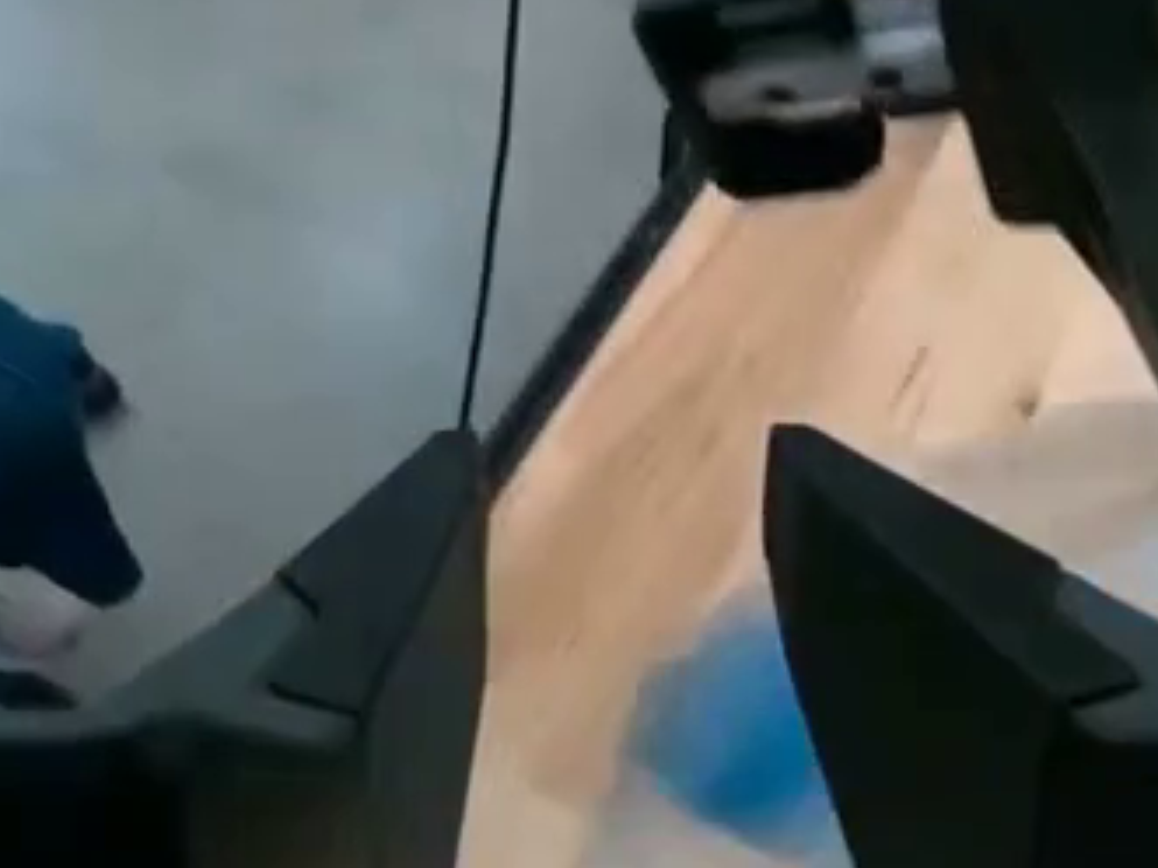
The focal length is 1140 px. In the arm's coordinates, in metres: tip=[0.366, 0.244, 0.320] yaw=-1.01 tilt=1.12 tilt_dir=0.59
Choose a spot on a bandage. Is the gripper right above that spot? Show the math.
Bandage: pixel (736, 719)
Going straight down, the gripper lands: below the picture
Error right in the picture ~ 0.055 m
Error up in the picture ~ 0.114 m
Picture right, in the arm's axes = (cos(yaw), sin(yaw)) = (cos(-1.01), sin(-1.01)) = (0.532, -0.847)
Picture up, in the arm's axes = (-sin(yaw), cos(yaw)) = (0.847, 0.532)
Move = error right * picture right + error up * picture up = 0.055 * (0.532, -0.847) + 0.114 * (0.847, 0.532) = (0.126, 0.014) m
New position = tip + move = (0.366, 0.244) + (0.126, 0.014) = (0.492, 0.258) m
Length of the move = sqrt(0.126**2 + 0.014**2) = 0.127 m
Lined up (within 0.02 m)? 0.127 >= 0.02, so no
